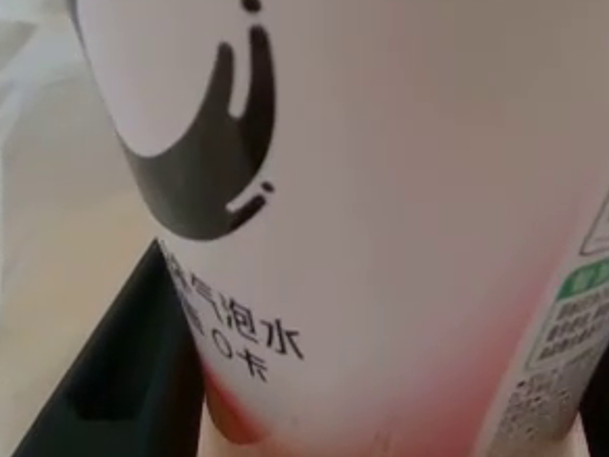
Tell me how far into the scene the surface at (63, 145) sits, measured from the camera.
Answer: around 7 inches
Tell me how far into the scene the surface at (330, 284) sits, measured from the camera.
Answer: around 3 inches
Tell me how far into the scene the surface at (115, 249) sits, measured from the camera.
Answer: around 7 inches
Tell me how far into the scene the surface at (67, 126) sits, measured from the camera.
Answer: around 7 inches
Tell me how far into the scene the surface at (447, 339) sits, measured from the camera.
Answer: around 3 inches
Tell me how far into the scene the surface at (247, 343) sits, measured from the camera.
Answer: around 3 inches
